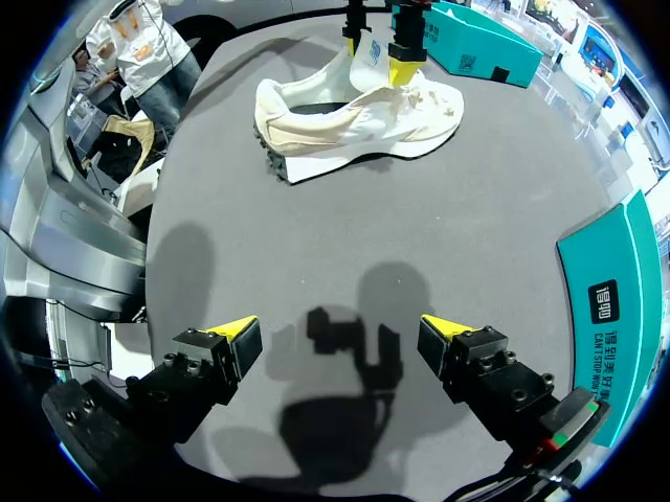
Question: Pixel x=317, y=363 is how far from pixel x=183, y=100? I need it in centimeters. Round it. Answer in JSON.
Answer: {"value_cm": 127}

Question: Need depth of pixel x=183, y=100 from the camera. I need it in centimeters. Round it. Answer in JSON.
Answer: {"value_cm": 75}

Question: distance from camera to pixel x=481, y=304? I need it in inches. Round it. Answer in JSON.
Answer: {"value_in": 8}

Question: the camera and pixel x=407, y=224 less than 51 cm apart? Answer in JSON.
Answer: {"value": true}

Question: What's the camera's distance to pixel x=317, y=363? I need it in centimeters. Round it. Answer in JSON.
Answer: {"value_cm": 20}

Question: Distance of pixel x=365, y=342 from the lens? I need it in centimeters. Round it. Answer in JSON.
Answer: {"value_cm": 20}

